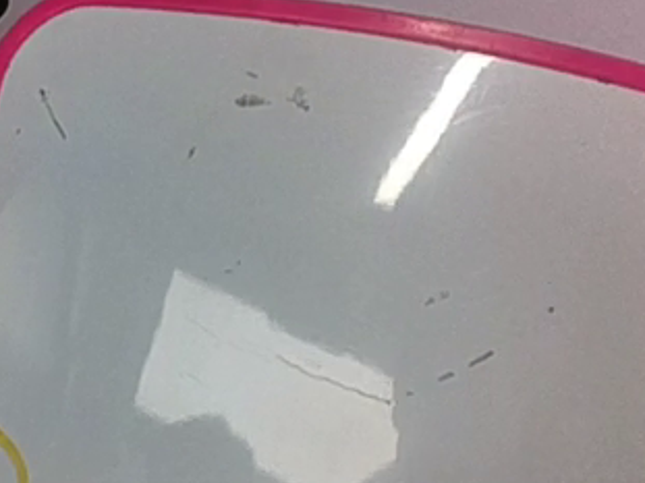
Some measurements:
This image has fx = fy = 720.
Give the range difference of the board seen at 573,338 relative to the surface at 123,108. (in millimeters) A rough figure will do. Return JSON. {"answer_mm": -22}
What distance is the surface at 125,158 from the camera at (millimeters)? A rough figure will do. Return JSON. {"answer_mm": 149}
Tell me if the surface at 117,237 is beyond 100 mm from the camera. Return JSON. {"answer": true}
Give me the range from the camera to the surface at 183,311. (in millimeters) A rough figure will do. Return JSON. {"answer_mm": 142}
